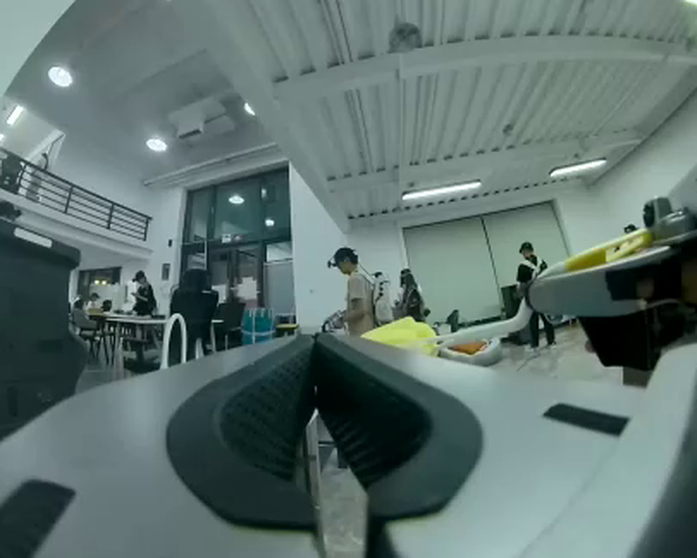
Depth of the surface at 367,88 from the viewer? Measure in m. ~1.82 meters.
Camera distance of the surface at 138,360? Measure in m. ~1.46 meters.
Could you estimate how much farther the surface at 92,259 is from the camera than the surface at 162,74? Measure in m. ~1.30 meters.
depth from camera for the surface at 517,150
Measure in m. ~3.16 meters.
